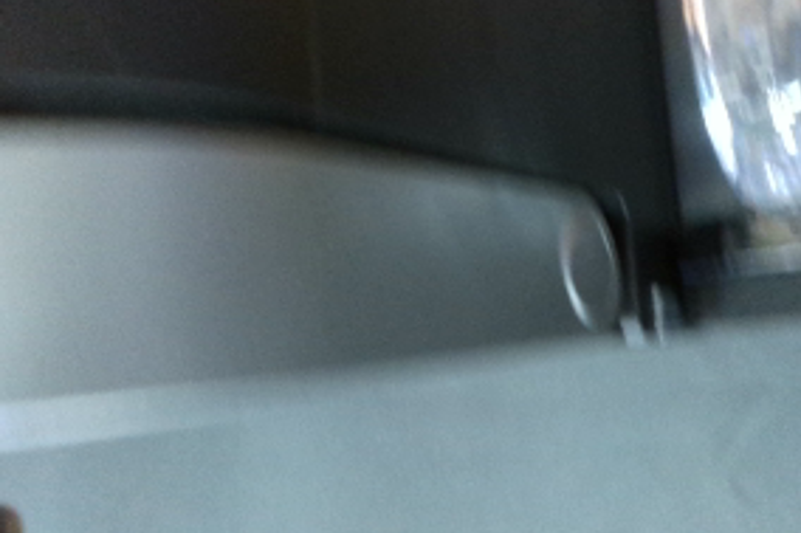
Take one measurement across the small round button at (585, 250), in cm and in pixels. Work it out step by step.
True size: about 2.8 cm
Edge pixels: (574, 206), (606, 332)
Size in pixels = sqrt((606 - 574)^2 + (332 - 206)^2) = 130 px
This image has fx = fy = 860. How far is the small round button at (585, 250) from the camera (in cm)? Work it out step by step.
Distance = focal length * true size / size in pixels = 860 * 2.8 / 130 = 18.5 cm
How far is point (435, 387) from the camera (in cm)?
49.4
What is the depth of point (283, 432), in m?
0.556
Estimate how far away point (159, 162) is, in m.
0.098
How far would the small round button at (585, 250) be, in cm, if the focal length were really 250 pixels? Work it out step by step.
Distance = focal length * true size / size in pixels = 250 * 2.8 / 130 = 5.4 cm
